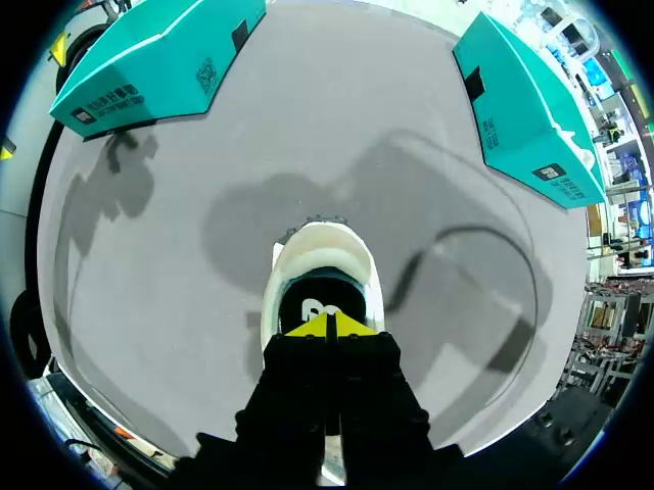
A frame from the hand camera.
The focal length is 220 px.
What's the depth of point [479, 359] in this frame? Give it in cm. 22.9 cm
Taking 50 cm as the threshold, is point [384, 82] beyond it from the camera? No
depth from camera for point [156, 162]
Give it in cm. 20.3 cm
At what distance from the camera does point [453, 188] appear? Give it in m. 0.243 m
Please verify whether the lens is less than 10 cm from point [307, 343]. Yes
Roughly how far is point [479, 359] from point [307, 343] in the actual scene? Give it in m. 0.314 m
